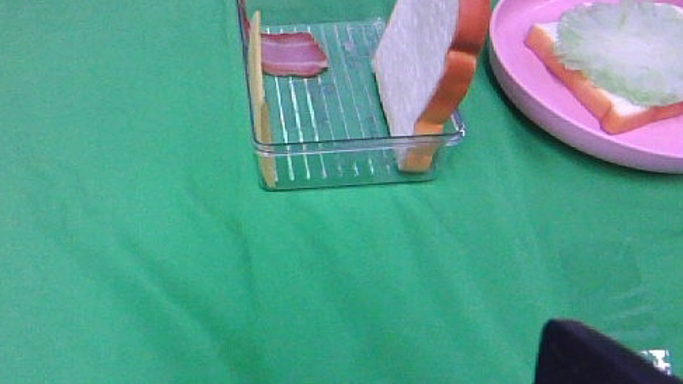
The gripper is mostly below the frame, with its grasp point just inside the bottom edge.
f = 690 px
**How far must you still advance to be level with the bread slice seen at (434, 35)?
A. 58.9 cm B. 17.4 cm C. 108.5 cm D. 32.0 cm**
D

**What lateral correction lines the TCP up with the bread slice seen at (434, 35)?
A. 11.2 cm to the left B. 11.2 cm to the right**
B

